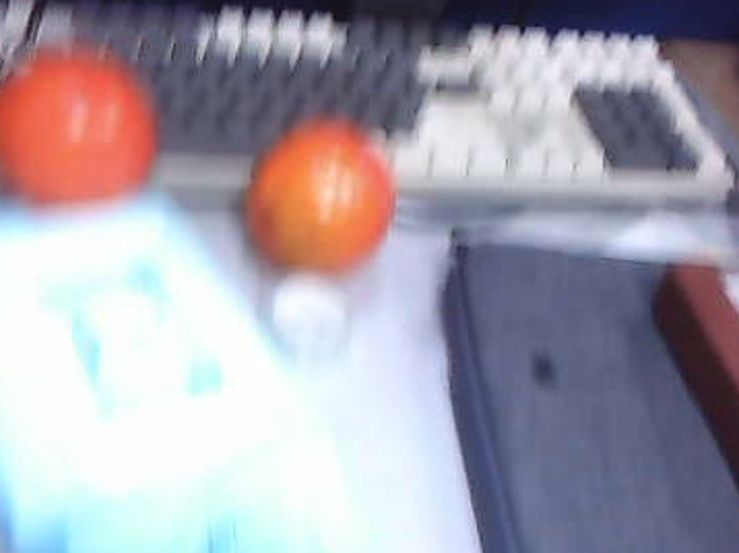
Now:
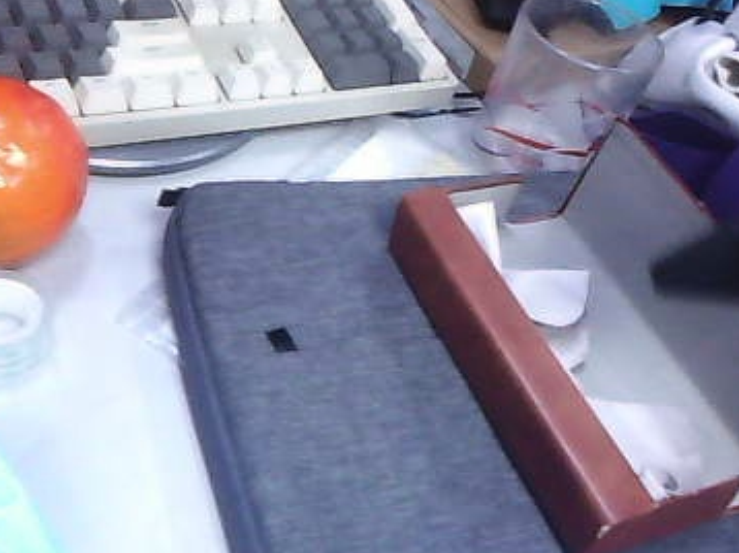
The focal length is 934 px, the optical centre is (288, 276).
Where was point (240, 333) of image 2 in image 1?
[509, 367]
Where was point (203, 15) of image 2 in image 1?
[501, 98]
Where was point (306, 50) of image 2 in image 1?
[589, 138]
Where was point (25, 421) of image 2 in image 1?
[322, 402]
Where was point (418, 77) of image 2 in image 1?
[694, 172]
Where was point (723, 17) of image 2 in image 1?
out of view
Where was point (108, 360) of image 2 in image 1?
[391, 368]
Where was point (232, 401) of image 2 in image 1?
[498, 414]
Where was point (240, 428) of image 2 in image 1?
[503, 437]
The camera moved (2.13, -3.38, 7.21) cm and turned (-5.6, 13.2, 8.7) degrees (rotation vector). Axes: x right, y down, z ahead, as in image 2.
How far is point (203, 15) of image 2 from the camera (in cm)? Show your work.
Same point in image 1: (501, 98)
Lens distortion: small
Without the rotation = (501, 98) rotated by (5.6, -13.2, -8.7) degrees = (249, -8)
Parallax in x = 249 − 203 = 46 px
Pixels from centre = 249 − 288 = -39 px
Depth = (focal length × move right − pixels from centre × move ahead) ÷ parallax = (934 × 2.13 − (-39) × 7.21) ÷ 46 = (1989.42 − (-281.19)) ÷ 46 = 2270.61 ÷ 46 = 49.4 cm
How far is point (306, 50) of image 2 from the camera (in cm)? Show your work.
Same point in image 1: (589, 138)
Lens distortion: small
Without the rotation = (589, 138) rotated by (5.6, -13.2, -8.7) degrees = (338, 24)
Parallax in x = 338 − 306 = 32 px
Pixels from centre = 338 − 288 = 50 px
Depth = (focal length × move right − pixels from centre × move ahead) ÷ parallax = (934 × 2.13 − 50 × 7.21) ÷ 32 = (1989.42 − 360.5) ÷ 32 = 1628.92 ÷ 32 = 50.9 cm
